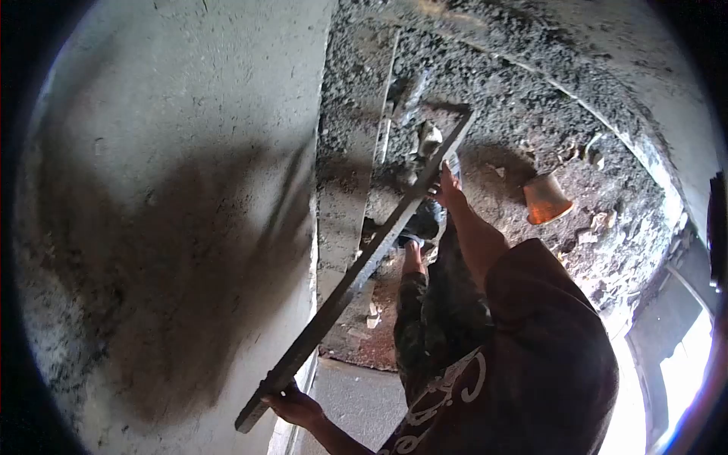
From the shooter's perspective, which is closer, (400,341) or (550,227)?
(400,341)

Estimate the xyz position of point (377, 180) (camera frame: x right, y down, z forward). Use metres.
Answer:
(0.035, -0.234, 1.062)

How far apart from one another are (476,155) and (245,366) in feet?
3.801

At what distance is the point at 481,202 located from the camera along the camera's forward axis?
1059 mm

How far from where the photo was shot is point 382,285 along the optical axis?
59.39 inches

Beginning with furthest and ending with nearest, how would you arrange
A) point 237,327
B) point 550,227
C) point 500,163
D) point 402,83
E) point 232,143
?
point 550,227 → point 500,163 → point 402,83 → point 237,327 → point 232,143

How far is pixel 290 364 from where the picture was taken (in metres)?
0.380

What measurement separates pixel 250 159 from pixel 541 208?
1.040m

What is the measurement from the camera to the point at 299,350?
0.392m

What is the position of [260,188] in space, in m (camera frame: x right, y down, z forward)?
(-0.240, -0.093, 0.469)

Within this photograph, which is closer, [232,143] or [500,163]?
[232,143]

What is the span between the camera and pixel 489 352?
0.782ft

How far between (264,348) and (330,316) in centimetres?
40.5

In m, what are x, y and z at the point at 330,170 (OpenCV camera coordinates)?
(-0.168, -0.257, 0.964)

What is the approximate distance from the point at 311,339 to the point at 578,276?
183.1 centimetres

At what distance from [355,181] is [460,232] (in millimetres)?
618

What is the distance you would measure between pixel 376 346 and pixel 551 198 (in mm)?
1791

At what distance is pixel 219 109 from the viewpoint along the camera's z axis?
25.3cm

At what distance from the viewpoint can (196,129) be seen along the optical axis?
223 millimetres

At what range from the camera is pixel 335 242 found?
1276 millimetres

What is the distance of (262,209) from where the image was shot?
49.8 cm

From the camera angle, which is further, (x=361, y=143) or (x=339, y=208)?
(x=339, y=208)

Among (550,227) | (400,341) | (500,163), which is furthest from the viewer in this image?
(550,227)
